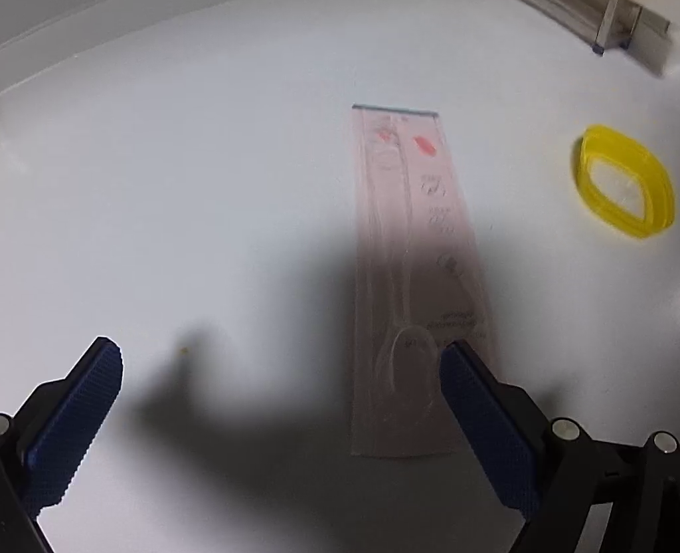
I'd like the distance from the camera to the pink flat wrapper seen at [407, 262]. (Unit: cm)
The depth is 17.6 centimetres.
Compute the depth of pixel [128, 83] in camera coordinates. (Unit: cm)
Roughly 23.9 centimetres.
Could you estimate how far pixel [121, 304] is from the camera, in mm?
Pixel [121, 304] sits about 158 millimetres away.
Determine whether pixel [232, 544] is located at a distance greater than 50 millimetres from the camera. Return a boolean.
True
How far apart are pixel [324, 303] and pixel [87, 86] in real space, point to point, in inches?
approx 9.8 inches
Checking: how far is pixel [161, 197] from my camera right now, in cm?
Its depth is about 18.8 centimetres.
